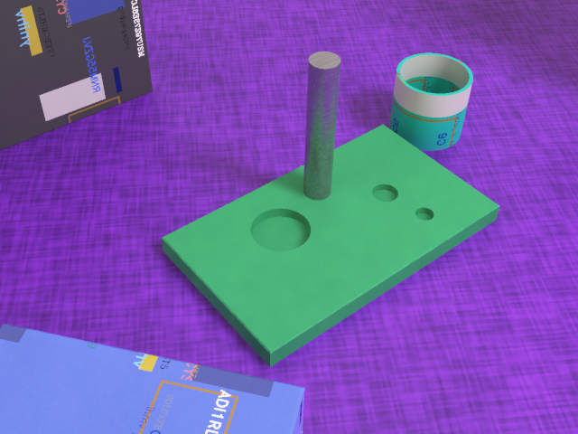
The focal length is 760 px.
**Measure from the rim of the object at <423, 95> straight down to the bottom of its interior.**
28 mm.

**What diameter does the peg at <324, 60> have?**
12 mm.

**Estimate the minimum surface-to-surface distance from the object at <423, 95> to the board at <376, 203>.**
5 mm.

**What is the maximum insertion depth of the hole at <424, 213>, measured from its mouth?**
3 mm.

